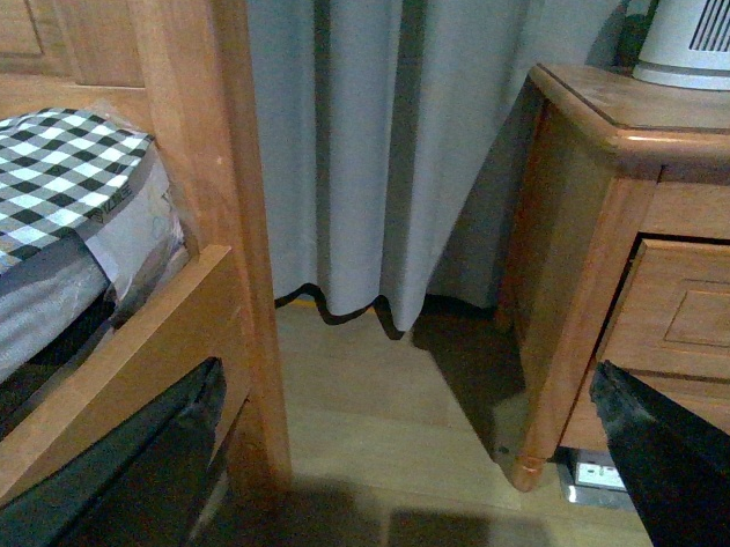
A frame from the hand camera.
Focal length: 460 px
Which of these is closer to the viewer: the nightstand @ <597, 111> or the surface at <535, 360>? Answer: The nightstand @ <597, 111>
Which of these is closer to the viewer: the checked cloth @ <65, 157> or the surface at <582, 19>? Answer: The checked cloth @ <65, 157>
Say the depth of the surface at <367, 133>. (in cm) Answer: 71.9 centimeters
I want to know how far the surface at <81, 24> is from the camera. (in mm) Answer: 318 millimeters
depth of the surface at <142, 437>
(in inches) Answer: 2.9 inches
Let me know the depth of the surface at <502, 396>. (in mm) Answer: 783 millimeters
